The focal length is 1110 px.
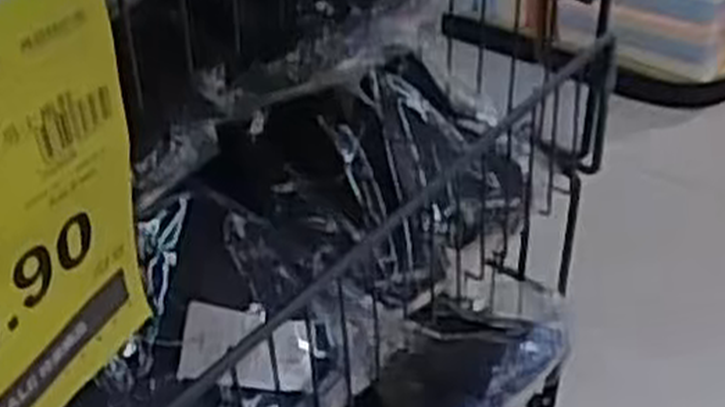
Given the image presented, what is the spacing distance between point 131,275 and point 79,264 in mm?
41

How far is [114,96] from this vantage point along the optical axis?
436 millimetres

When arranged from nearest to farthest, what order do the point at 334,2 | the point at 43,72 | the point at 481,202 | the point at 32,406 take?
1. the point at 43,72
2. the point at 32,406
3. the point at 334,2
4. the point at 481,202

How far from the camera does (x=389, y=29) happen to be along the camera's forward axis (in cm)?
77.5

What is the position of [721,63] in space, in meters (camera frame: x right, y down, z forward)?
(0.808, -0.317, 2.593)

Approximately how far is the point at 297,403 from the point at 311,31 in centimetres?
23.8

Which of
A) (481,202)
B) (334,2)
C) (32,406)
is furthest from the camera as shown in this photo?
(481,202)

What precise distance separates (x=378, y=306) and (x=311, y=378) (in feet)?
0.28

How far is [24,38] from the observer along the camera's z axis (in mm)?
385

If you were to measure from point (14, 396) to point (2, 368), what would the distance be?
2.0 cm

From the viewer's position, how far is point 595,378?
208.7cm

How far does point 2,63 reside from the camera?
0.38m

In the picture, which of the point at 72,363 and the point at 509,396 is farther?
the point at 509,396

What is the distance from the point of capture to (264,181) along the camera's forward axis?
0.80 m

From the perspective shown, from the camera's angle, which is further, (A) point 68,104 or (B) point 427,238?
(B) point 427,238

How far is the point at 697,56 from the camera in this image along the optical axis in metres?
2.50

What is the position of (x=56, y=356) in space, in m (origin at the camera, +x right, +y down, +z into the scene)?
(-0.134, 0.067, 0.477)

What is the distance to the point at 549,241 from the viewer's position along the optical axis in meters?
0.97

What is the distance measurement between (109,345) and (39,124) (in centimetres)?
13.7

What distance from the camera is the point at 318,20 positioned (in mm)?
724

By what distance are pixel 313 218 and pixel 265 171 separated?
4.9 cm

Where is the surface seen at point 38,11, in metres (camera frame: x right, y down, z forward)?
(-0.114, -0.068, 0.385)

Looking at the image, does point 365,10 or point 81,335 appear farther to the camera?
point 365,10
